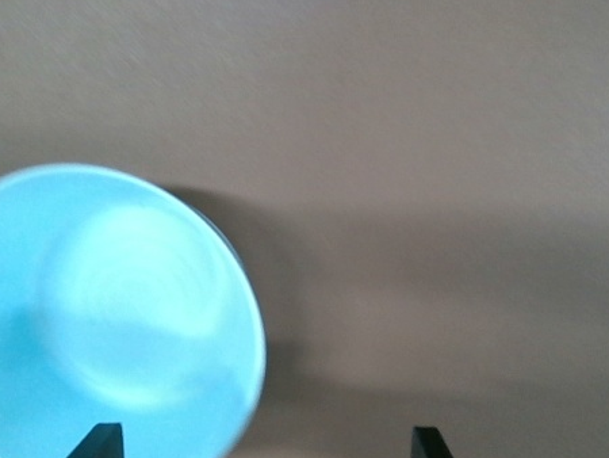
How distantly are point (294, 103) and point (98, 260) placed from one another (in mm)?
98

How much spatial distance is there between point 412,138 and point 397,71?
25 mm

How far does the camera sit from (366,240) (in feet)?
0.669

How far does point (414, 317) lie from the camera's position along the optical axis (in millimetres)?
208

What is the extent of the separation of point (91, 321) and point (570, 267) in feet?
0.629

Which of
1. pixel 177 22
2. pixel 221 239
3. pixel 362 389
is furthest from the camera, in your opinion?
pixel 362 389

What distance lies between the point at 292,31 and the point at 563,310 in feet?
0.489

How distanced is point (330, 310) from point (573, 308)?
0.314 ft

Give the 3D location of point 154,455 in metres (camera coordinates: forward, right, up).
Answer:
(0.194, -0.056, -0.086)

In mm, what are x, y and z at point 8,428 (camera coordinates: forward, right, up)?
(189, -109, -74)

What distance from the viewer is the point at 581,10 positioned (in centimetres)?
18.6

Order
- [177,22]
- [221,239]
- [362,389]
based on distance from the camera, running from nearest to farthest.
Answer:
1. [221,239]
2. [177,22]
3. [362,389]

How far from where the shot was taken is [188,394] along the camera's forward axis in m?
0.209

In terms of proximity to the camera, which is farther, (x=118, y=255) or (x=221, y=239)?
(x=118, y=255)

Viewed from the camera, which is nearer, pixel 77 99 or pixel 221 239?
pixel 221 239

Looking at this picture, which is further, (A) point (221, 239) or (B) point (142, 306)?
(B) point (142, 306)

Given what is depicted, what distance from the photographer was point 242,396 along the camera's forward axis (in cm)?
18.5

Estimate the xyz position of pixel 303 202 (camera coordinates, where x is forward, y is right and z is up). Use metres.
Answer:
(0.203, 0.000, 0.010)

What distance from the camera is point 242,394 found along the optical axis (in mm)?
185

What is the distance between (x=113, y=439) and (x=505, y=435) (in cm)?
15.8

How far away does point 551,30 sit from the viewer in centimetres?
18.8

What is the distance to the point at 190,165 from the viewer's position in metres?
0.203

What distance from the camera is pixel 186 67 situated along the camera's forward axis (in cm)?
19.7
